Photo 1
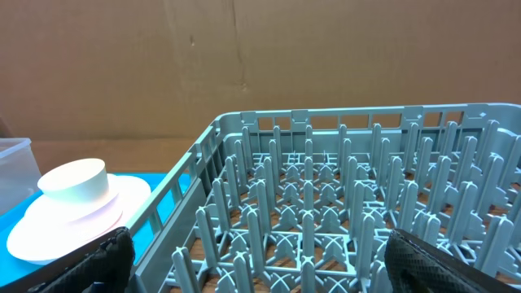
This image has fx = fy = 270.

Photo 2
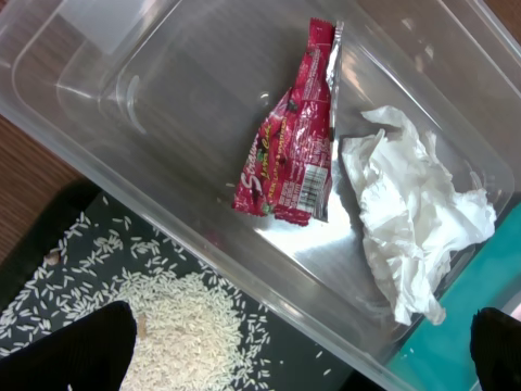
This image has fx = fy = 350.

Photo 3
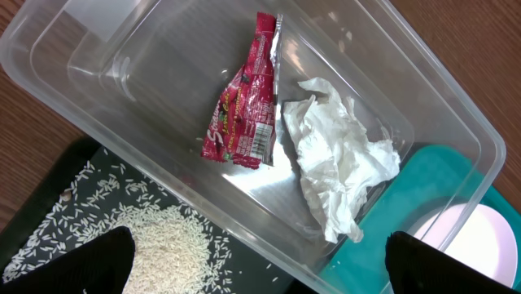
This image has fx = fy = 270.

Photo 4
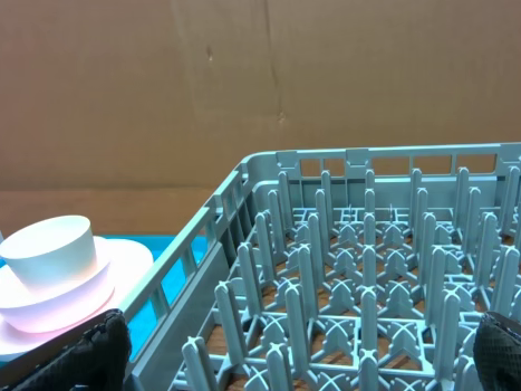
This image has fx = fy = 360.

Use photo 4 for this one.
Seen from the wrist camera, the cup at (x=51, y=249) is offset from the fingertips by 23.0 centimetres left.
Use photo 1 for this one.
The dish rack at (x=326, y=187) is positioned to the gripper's right.
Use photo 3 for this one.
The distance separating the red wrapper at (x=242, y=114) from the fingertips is 16.8 centimetres.
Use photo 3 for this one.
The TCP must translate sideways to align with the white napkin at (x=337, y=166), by 7.4 centimetres right.
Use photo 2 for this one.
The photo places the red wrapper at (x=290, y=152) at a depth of 24.2 centimetres.
